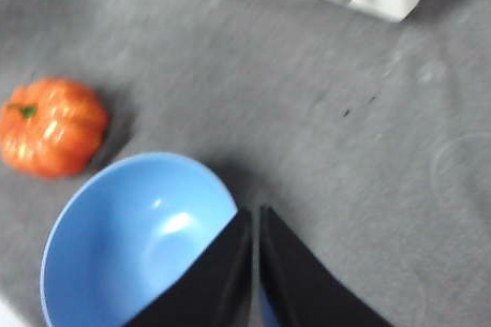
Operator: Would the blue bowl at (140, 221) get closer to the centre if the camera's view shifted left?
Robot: yes
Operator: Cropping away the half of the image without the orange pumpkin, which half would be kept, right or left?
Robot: left
